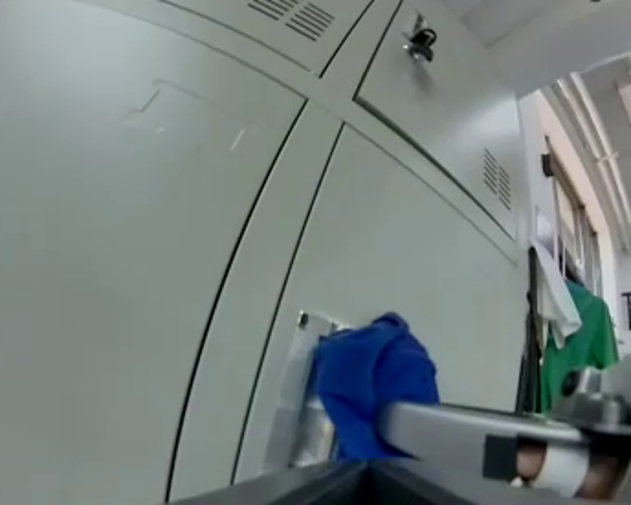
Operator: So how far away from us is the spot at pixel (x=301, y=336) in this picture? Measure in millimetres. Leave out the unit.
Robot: 152
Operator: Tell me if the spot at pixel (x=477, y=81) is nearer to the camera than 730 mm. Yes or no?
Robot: Yes
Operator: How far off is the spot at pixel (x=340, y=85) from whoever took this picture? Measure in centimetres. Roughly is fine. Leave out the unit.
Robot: 22
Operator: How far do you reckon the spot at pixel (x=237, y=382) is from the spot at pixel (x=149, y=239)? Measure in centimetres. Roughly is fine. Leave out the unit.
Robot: 8
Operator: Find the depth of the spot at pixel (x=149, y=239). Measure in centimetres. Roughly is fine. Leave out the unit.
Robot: 13
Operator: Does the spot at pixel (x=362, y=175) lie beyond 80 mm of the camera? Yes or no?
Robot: Yes
